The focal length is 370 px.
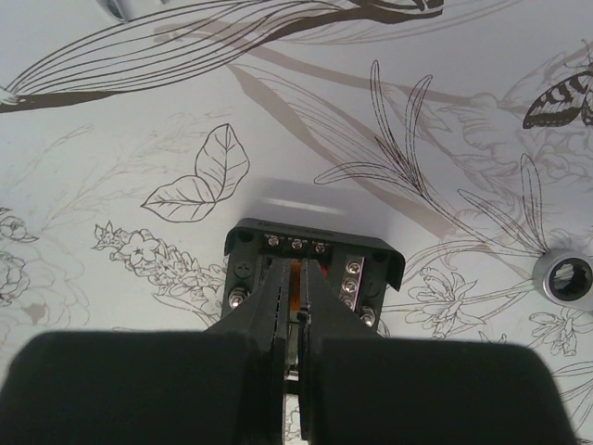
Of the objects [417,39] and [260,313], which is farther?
[417,39]

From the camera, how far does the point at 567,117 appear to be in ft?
0.664

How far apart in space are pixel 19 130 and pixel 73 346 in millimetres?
214

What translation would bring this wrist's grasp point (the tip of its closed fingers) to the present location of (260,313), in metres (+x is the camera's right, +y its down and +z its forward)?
(-0.004, 0.004, -0.061)

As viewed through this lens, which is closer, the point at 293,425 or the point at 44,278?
the point at 44,278

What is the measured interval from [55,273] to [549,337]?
0.982 feet

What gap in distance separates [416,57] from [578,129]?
0.335ft

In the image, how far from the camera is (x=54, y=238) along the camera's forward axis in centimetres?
20.3

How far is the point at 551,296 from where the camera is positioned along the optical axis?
20.8 cm

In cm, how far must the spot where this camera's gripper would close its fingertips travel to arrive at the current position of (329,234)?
5.4

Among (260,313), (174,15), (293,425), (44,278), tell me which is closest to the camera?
(260,313)

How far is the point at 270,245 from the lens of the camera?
0.183m

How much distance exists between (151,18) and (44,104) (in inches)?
2.87

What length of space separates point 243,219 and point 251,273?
3.1cm

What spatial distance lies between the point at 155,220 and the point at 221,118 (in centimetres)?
6.8

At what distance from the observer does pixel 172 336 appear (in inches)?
1.36

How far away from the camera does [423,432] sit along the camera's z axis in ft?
0.096

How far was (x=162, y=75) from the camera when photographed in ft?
0.627

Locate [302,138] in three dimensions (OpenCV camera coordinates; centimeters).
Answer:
(0.2, -4.7, 19.9)

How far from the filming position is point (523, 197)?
209 mm

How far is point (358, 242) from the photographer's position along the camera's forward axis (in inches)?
7.37

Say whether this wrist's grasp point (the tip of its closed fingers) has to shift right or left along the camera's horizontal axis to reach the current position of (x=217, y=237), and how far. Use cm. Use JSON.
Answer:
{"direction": "left", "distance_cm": 4.1}

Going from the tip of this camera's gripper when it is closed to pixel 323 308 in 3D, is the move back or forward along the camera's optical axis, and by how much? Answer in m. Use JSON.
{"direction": "back", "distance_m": 0.057}

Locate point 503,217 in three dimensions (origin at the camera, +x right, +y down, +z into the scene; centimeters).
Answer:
(11.9, -0.4, 21.1)

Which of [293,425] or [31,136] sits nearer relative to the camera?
[31,136]

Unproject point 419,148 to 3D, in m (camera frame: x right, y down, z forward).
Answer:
(0.067, -0.042, 0.202)

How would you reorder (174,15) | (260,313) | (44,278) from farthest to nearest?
(44,278) > (174,15) > (260,313)
